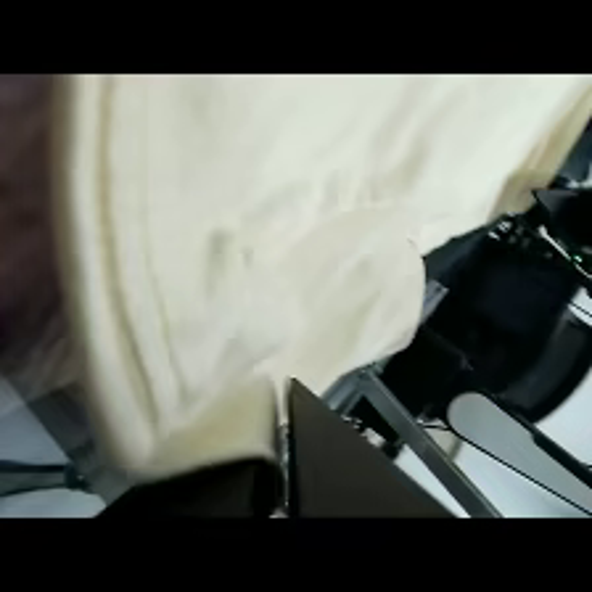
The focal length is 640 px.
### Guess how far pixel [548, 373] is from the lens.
161.8 centimeters

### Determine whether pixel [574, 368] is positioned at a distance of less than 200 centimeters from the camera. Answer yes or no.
Yes

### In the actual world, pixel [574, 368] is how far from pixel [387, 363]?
110.9 centimeters

